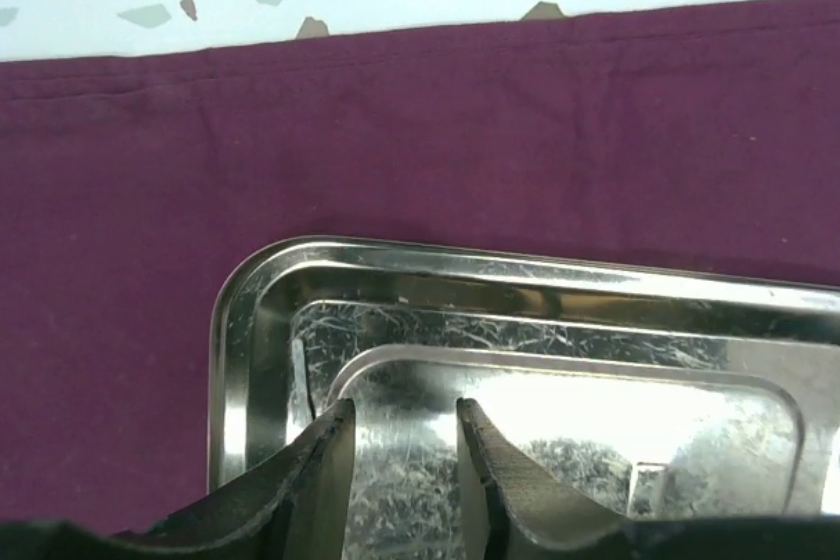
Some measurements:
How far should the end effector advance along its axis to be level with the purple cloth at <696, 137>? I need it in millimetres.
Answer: About 76 millimetres.
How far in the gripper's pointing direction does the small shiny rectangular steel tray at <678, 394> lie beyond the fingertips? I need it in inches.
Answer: About 0.9 inches.
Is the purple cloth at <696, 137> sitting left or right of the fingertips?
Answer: Right.
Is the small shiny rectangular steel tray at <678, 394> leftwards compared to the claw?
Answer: No.
